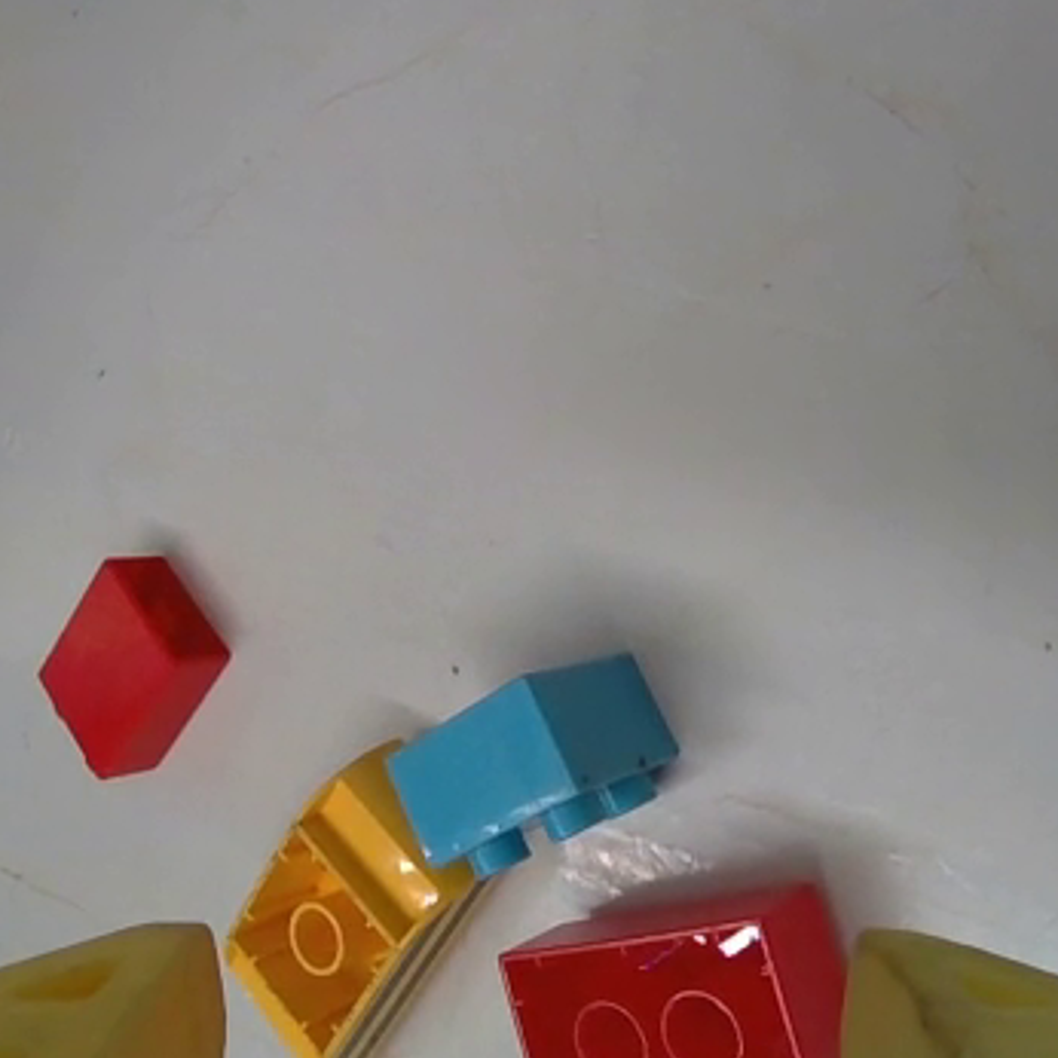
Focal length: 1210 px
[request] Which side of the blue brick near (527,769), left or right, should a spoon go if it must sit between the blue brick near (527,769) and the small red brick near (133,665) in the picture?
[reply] left
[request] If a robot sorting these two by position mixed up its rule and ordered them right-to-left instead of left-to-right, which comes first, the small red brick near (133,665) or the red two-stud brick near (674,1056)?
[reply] the red two-stud brick
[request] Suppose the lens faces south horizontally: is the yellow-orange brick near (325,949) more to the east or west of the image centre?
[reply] east
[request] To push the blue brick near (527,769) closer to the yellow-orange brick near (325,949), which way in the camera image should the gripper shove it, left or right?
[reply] left
